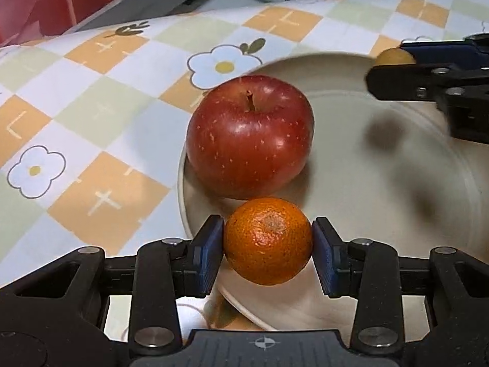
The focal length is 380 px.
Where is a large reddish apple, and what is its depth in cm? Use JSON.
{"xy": [249, 136], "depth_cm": 16.7}
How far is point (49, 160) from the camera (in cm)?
21.7
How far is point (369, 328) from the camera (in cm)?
6.3
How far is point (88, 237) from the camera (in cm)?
18.8
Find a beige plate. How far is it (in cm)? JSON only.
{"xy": [388, 176], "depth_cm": 22.2}
